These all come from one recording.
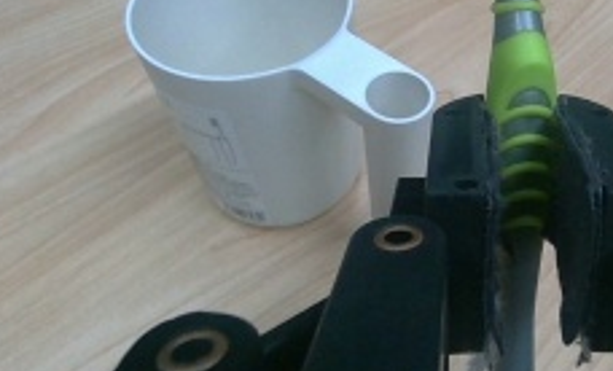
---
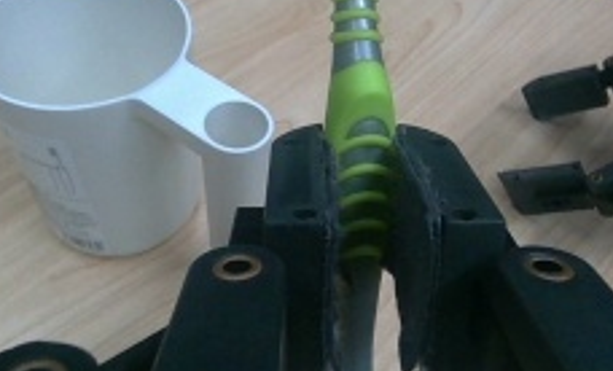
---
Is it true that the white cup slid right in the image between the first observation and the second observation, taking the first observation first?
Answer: no
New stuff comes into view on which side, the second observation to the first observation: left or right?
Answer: left
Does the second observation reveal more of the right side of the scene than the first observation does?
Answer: yes
